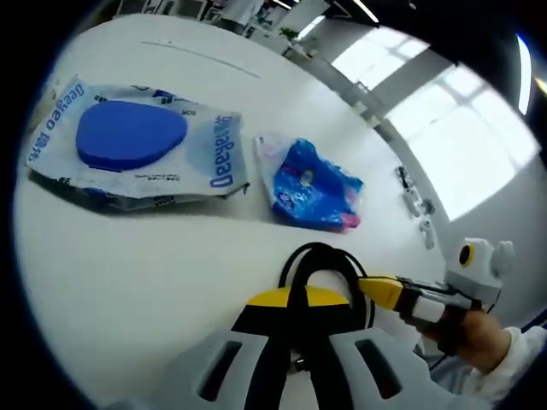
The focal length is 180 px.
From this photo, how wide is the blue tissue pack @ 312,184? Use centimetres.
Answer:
8.0 cm.
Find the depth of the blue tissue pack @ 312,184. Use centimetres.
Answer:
19.3 cm.
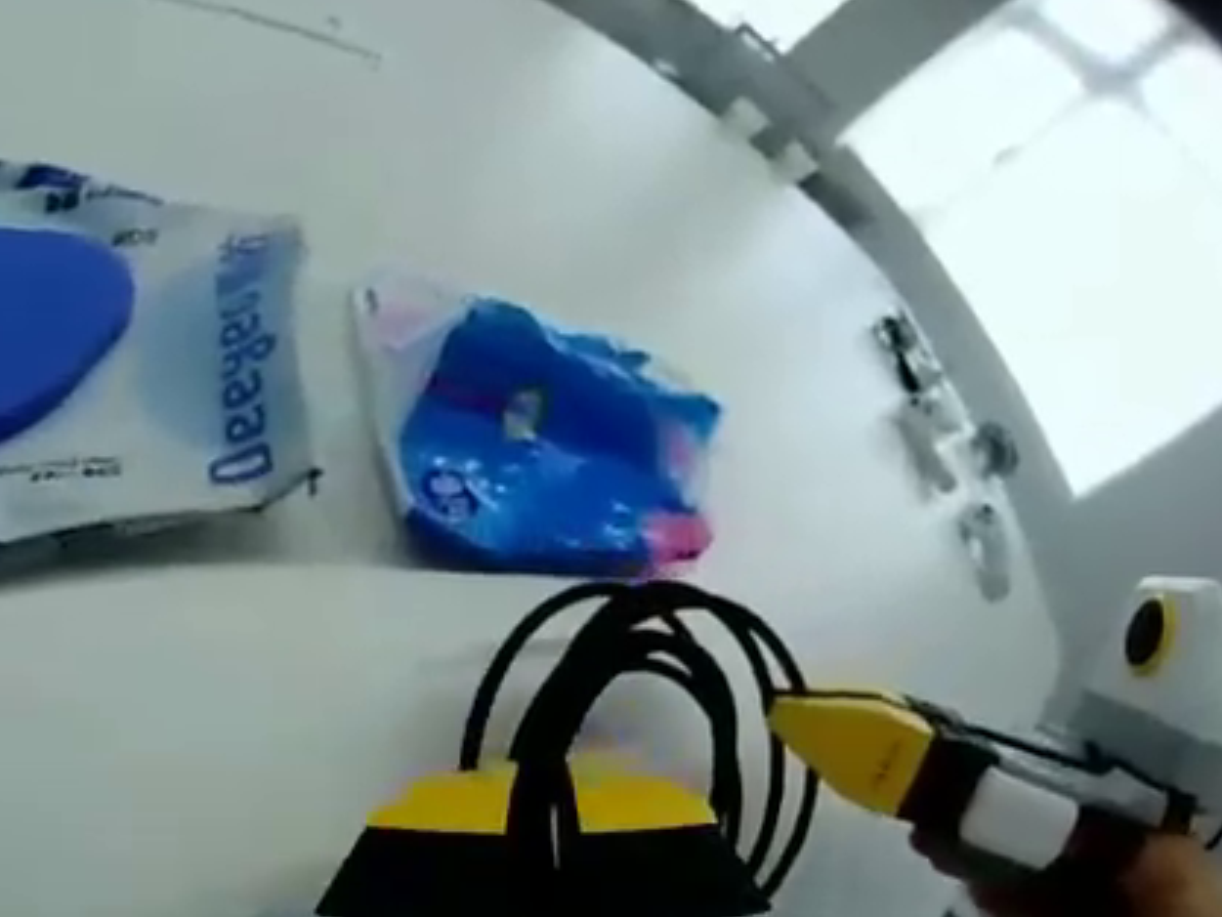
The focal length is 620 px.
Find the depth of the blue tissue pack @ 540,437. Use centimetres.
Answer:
20.9 cm.
